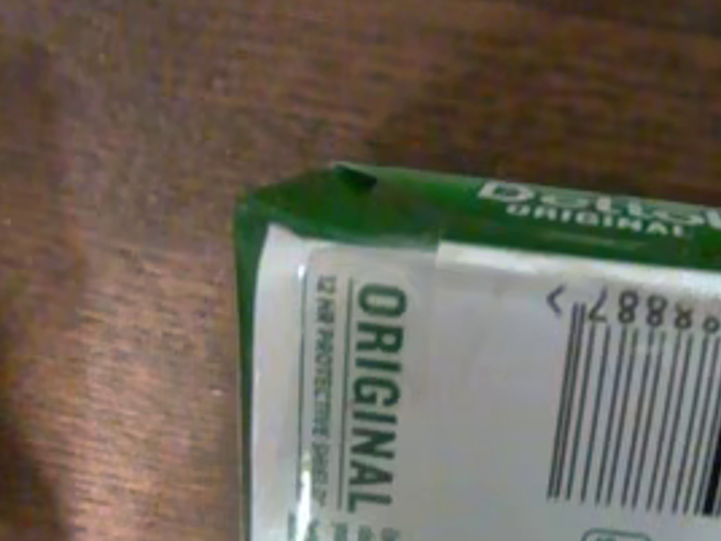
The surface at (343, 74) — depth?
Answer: about 85 mm
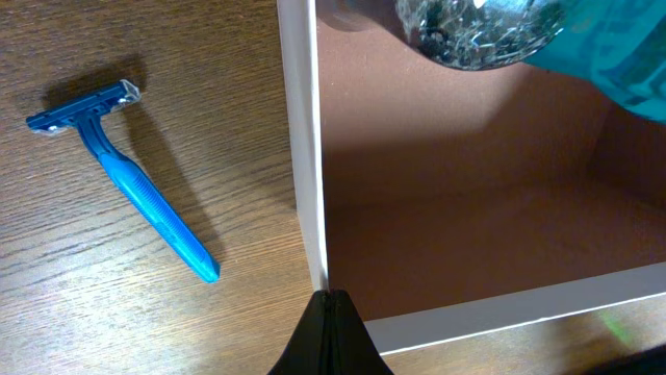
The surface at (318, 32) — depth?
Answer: about 146 mm
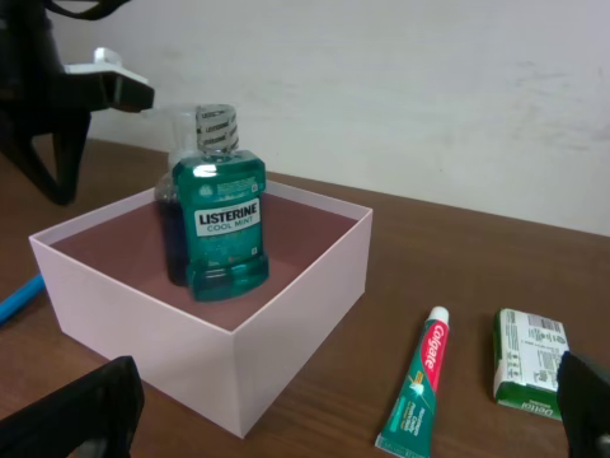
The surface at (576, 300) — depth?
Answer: about 404 mm
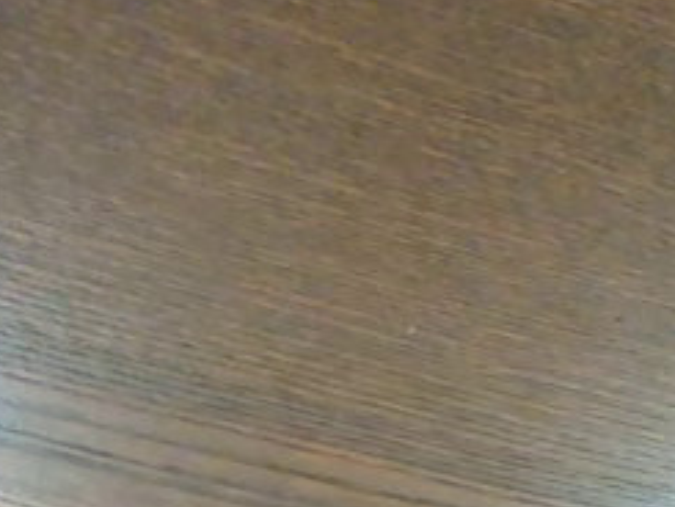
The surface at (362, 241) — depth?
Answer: about 208 mm
